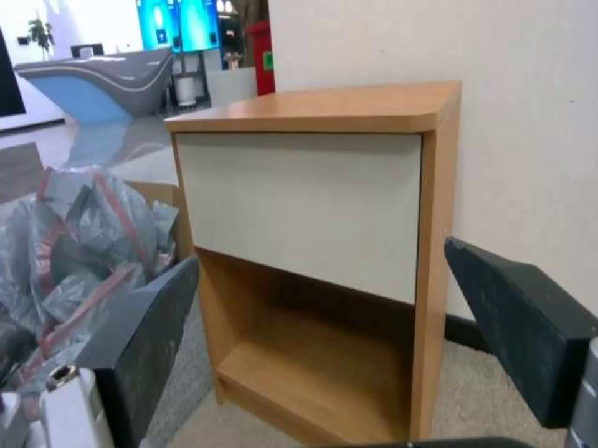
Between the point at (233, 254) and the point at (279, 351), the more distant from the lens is the point at (279, 351).
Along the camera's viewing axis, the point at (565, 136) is 21 inches out.
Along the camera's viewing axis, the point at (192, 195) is 20 inches out.
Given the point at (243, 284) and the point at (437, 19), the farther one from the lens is the point at (243, 284).
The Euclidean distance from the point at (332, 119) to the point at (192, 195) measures 11 inches.
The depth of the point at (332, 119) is 13 inches.
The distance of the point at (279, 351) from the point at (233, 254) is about 9 inches.
